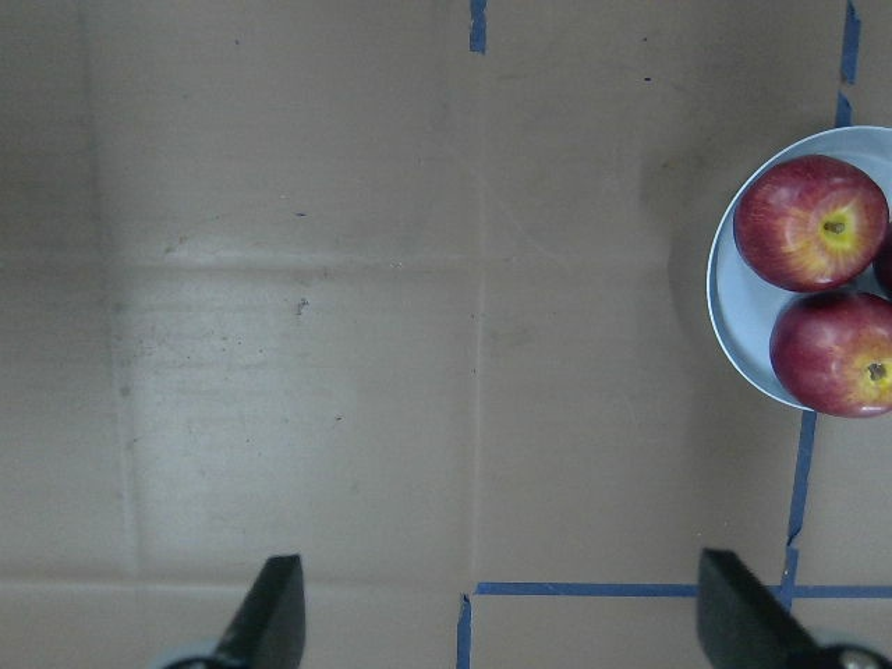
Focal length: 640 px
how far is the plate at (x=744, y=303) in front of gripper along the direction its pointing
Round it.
27cm
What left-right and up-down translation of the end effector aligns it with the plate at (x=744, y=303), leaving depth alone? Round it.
18cm right and 5cm up
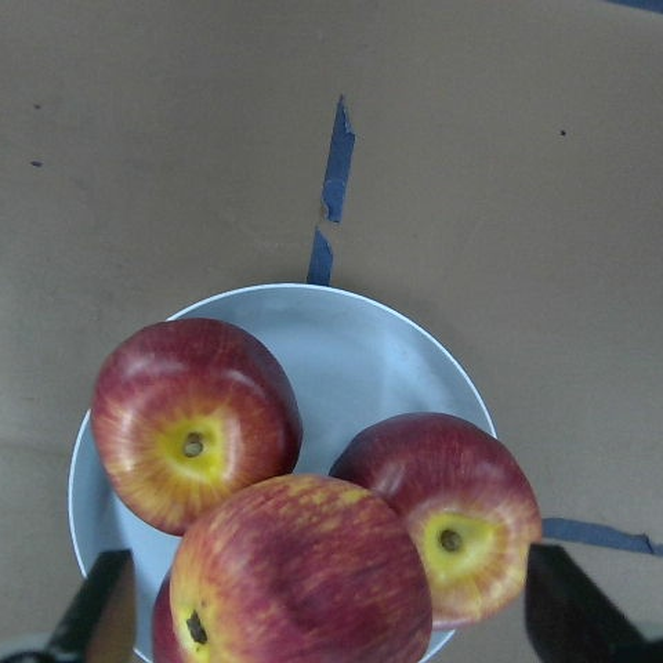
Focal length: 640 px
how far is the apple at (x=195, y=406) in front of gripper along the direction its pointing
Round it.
5cm
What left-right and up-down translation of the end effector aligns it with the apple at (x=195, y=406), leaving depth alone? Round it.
4cm left and 3cm up
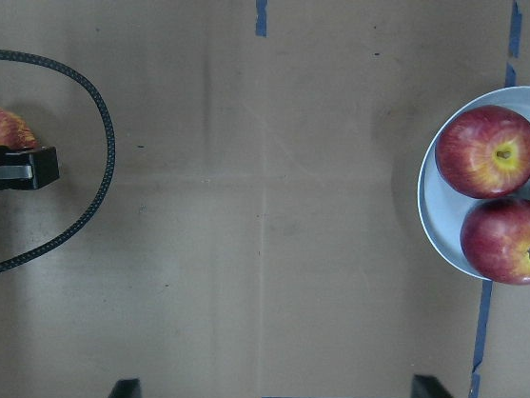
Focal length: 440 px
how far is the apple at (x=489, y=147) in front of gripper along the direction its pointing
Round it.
20cm
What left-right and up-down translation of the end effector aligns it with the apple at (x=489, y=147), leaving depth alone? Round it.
19cm right and 11cm up
